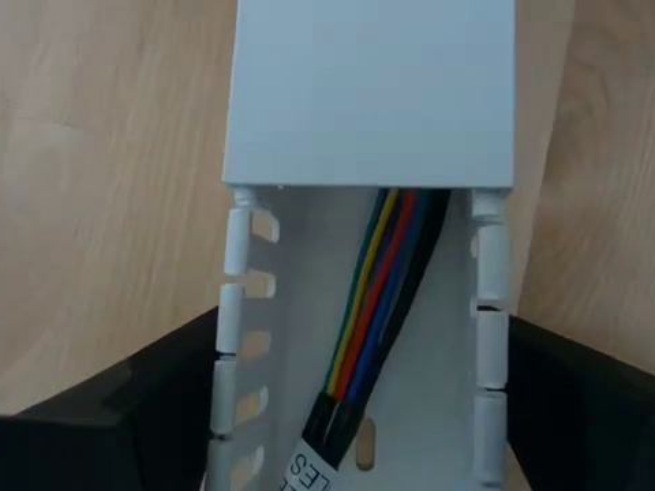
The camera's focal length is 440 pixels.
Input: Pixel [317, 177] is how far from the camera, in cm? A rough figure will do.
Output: 8 cm
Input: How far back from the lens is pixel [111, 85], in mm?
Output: 147 mm
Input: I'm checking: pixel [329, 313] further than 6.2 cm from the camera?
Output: yes
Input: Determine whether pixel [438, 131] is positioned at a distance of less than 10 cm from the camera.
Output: yes
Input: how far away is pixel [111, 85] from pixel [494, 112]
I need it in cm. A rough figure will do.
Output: 13 cm
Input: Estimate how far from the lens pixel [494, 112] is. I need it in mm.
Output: 79 mm
